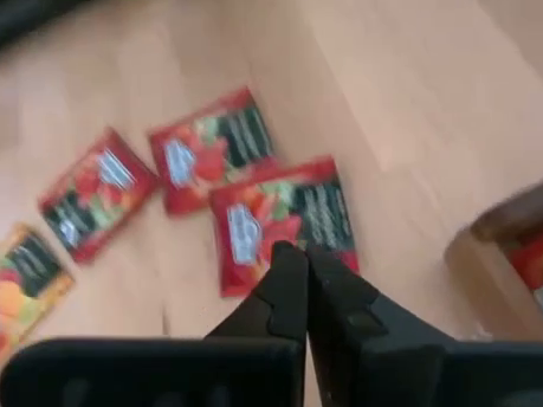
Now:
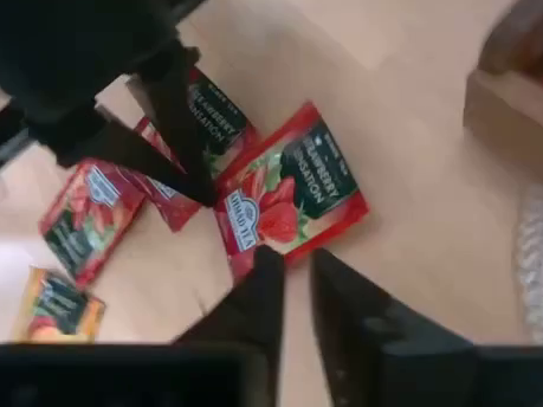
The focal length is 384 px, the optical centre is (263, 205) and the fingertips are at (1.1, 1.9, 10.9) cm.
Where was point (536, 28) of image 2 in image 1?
[522, 219]
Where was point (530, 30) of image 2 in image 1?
[518, 220]
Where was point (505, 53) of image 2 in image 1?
[493, 229]
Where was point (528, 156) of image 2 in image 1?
[484, 303]
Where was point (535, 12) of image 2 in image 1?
[523, 211]
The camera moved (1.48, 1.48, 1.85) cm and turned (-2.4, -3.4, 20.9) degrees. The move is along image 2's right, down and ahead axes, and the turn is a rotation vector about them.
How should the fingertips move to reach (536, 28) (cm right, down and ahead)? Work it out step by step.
In image 1: (522, 219)
Lens distortion: small
With the camera's turn undone = (522, 219) rotated by (2.4, 3.4, -20.9) degrees = (542, 102)
Shift in y = 102 - 28 = 74 px
Pixels from centre = 102 - 205 = -103 px
Depth = (focal length × move down - pixels from centre × move ahead) / shift = (384 × 1.48 - (-103) × 1.85) / 74 = (568.32 - (-190.55)) / 74 = 758.87 / 74 = 10.3 cm
Right of the camera = (x - centre x) × depth / focal length = (536 - 263) × 10.3 / 384 = 7.3 cm
Down from the camera = (y - centre y) × depth / focal length = (28 - 205) × 10.3 / 384 = -4.7 cm
From the fingertips = (right, down, depth) - fingertips = (7.3, -4.7, 10.3) - (1.1, 1.9, 10.9) = (6.2, -6.6, -0.6) cm
If I closed now, would that point be between the fingertips? no
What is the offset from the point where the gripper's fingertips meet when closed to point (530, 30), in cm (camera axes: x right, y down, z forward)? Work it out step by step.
In image 1: (518, 220)
Lens distortion: small
With the camera's turn undone = (518, 220) rotated by (2.4, 3.4, -20.9) degrees = (538, 104)
Shift in y = 104 - 30 = 74 px
Pixels from centre = 104 - 205 = -101 px
Depth = (focal length × move down - pixels from centre × move ahead) / shift = (384 × 1.48 - (-101) × 1.85) / 74 = (568.32 - (-186.85)) / 74 = 755.17 / 74 = 10.2 cm
Right of the camera = (x - centre x) × depth / focal length = (530 - 263) × 10.2 / 384 = 7.1 cm
Down from the camera = (y - centre y) × depth / focal length = (30 - 205) × 10.2 / 384 = -4.6 cm
From the fingertips = (right, down, depth) - fingertips = (7.1, -4.6, 10.2) - (1.1, 1.9, 10.9) = (6.0, -6.5, -0.7) cm
If I closed now, would that point be between the fingertips? no
